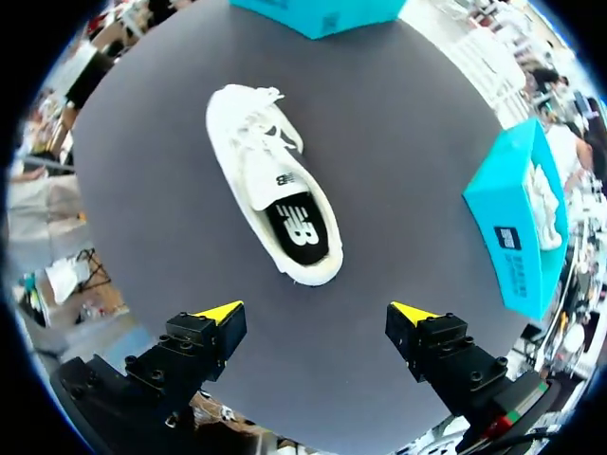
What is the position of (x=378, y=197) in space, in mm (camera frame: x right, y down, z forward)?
(91, -52, 281)

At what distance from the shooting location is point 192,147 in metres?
0.250

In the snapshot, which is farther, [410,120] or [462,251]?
[462,251]

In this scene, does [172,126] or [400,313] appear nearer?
[400,313]

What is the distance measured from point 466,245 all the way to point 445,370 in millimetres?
352

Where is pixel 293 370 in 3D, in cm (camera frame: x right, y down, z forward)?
(-4.1, 23.6, 28.4)

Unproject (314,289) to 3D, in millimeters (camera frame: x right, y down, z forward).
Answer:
(-4, 81, 279)

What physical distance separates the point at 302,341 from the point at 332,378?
0.106 m

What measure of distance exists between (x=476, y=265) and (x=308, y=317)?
344mm

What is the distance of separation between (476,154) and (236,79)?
19.25 inches

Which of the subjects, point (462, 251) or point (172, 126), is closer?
point (172, 126)

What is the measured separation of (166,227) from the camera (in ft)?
0.830

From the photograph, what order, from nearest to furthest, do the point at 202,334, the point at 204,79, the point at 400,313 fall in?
the point at 202,334 → the point at 400,313 → the point at 204,79

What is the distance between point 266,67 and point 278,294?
1.244 feet

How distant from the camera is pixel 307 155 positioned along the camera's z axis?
0.881 feet

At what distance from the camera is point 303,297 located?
0.278m

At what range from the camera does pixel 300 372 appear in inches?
11.21

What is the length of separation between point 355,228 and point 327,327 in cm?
15.7

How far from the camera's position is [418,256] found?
0.292m

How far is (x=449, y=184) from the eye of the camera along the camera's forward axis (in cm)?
29.2

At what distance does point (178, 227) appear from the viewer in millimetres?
255

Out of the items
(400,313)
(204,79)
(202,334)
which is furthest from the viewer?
(204,79)

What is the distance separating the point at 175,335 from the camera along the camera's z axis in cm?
6.3
